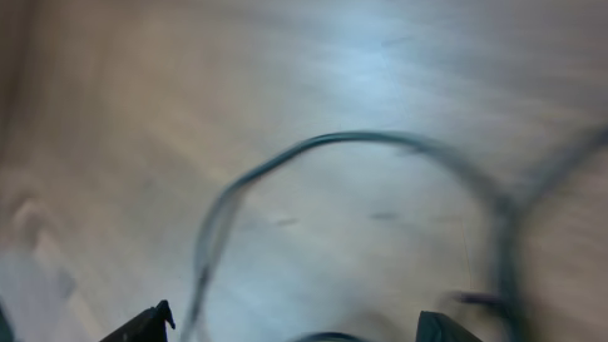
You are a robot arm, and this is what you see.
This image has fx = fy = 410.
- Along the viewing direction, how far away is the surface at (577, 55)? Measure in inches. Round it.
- 8 in
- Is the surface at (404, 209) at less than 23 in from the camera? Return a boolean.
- true
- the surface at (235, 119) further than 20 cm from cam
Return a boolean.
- true
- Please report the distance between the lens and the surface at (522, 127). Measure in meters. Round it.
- 0.22 m
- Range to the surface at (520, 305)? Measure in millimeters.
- 215 mm
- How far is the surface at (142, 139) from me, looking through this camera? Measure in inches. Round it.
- 17 in
